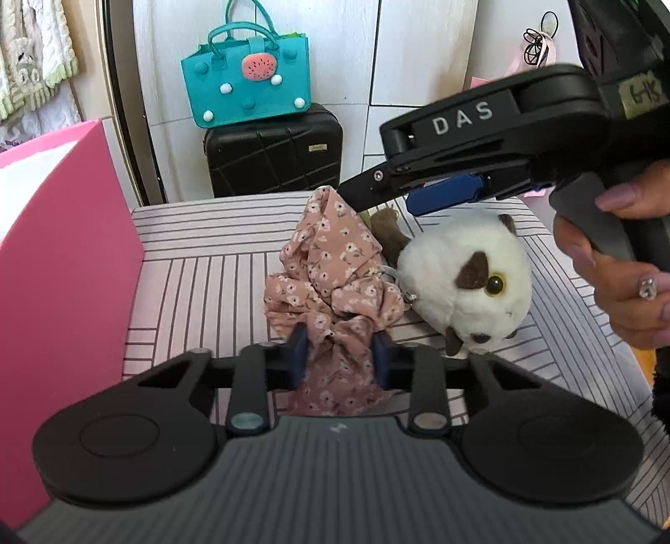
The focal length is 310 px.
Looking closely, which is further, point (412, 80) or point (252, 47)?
point (412, 80)

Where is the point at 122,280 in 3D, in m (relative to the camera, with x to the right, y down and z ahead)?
(-0.135, 0.014, 0.163)

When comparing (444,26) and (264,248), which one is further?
(444,26)

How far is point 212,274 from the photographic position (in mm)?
203

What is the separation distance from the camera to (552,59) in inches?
20.01

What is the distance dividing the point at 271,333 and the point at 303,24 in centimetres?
86.6

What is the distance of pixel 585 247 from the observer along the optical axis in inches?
3.46

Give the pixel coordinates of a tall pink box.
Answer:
(55, 259)

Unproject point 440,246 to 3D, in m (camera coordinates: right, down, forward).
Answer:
(0.049, -0.005, 0.142)

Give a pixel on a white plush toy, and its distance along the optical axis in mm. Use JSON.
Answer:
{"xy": [469, 275], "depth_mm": 128}

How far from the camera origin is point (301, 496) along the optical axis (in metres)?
0.040

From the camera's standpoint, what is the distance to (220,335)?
0.170 meters

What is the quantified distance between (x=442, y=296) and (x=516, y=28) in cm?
95.3

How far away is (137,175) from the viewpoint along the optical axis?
680 millimetres

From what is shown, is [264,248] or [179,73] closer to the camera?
[264,248]

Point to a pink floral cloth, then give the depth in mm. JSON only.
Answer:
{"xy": [331, 284], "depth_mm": 140}

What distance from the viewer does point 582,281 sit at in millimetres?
226

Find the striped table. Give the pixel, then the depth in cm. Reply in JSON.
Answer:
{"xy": [197, 284], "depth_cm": 19.5}

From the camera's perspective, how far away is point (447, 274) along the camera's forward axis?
134 mm

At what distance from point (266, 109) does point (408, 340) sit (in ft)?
2.281

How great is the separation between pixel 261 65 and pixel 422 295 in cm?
67.1
